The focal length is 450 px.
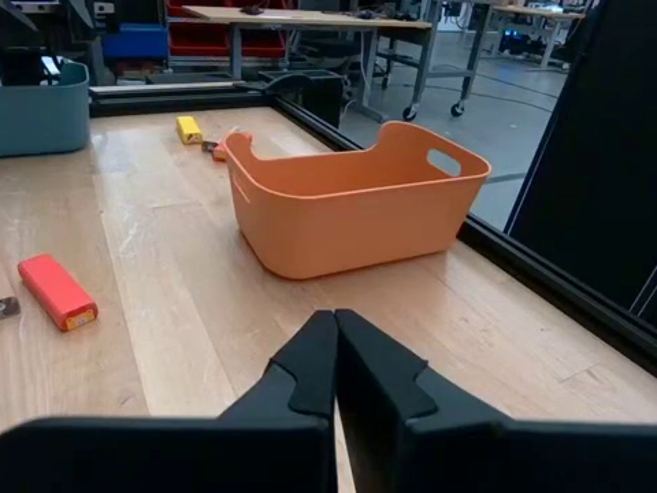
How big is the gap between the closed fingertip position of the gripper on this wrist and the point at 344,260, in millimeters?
235

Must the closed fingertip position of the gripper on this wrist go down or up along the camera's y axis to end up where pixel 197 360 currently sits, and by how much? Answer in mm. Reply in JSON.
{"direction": "down", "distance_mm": 51}

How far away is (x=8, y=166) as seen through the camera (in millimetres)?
459

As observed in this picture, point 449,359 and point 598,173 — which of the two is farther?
point 598,173

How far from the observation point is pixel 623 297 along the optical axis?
128.5 cm

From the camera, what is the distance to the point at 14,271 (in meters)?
0.31

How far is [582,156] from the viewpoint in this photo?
1.36 m

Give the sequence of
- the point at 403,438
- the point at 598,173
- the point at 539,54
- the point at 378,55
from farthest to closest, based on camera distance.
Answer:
the point at 539,54
the point at 378,55
the point at 598,173
the point at 403,438

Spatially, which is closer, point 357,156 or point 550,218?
point 357,156

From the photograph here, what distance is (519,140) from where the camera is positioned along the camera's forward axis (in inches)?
135.23

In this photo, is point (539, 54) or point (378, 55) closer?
point (378, 55)

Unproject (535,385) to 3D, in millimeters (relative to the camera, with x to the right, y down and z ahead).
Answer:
(126, 85, 280)

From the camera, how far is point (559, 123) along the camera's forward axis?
142.5 cm

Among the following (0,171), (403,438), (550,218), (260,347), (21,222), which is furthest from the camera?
(550,218)

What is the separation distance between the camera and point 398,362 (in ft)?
0.25

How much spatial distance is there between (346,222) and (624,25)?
127.8 cm

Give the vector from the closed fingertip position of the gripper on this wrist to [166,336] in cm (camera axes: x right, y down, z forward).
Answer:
(-10.6, 3.9, 16.7)

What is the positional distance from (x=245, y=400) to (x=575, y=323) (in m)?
0.34

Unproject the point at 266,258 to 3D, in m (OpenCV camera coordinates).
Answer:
(-0.048, 0.009, 0.336)

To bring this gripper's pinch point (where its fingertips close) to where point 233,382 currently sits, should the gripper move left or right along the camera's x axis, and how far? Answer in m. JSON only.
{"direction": "left", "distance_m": 0.057}

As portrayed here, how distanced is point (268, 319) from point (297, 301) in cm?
2.9

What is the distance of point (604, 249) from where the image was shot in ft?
4.35

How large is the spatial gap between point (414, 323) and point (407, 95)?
431.8 centimetres

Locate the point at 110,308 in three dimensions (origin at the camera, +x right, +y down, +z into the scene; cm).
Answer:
(-15.1, 4.3, 29.2)

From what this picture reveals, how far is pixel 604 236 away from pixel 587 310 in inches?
45.43

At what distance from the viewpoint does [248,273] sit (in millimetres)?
346

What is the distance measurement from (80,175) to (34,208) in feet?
0.25
